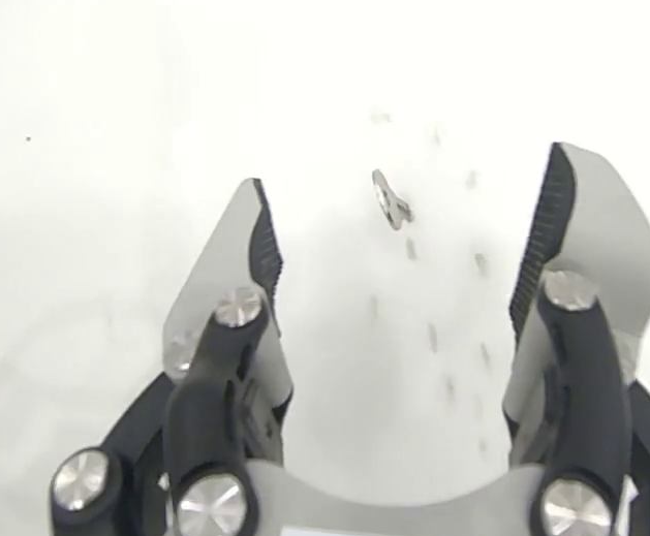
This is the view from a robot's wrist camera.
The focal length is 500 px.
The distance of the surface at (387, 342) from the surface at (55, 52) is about 0.173 meters.
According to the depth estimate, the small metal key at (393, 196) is 0.173 meters from the camera.
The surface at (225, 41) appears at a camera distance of 0.188 meters.
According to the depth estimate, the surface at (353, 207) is 0.175 meters from the camera.
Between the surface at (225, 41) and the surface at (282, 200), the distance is 0.070 meters.
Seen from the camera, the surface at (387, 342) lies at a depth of 0.169 meters.
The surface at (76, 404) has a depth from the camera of 0.180 meters.
